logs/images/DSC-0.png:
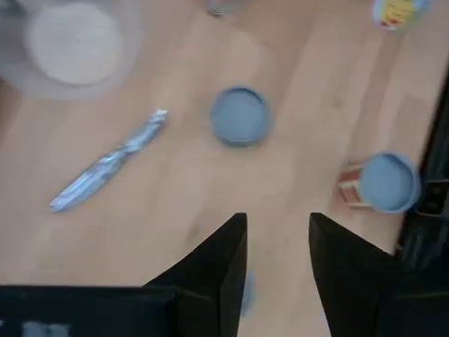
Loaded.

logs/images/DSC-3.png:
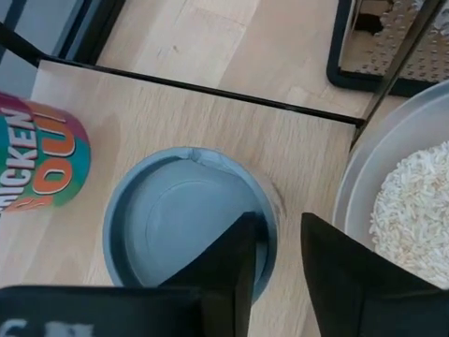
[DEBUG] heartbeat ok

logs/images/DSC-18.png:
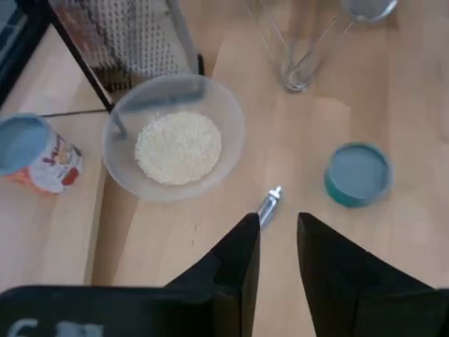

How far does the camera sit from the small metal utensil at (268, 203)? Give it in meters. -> 0.32 meters
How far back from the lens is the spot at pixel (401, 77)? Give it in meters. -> 0.39 meters
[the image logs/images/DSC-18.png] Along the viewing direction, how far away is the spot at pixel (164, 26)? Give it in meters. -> 0.32 meters
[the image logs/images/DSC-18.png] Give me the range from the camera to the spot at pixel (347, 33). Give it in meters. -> 0.43 meters
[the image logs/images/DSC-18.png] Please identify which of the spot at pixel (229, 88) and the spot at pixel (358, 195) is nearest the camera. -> the spot at pixel (358, 195)
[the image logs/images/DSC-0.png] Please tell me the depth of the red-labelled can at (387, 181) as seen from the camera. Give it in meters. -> 0.31 meters
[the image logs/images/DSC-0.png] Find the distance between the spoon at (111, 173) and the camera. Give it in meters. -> 0.35 meters
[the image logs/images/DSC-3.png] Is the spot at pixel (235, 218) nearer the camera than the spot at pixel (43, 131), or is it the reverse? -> the spot at pixel (235, 218)
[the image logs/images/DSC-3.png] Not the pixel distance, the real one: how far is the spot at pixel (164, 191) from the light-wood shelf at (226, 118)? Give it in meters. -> 0.06 meters
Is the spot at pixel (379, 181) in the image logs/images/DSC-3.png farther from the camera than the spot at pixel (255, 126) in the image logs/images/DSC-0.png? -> no
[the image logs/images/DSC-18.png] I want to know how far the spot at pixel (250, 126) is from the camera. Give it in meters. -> 0.38 meters
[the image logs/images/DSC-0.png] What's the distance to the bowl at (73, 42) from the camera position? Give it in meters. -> 0.36 meters
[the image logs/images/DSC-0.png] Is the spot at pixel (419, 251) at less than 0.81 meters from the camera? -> yes
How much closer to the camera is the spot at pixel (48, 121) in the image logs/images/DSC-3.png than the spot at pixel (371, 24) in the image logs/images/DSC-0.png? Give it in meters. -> 0.22 meters
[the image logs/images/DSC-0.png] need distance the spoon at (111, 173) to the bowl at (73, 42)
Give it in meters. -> 0.16 meters
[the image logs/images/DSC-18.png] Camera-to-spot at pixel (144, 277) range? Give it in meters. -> 0.32 meters
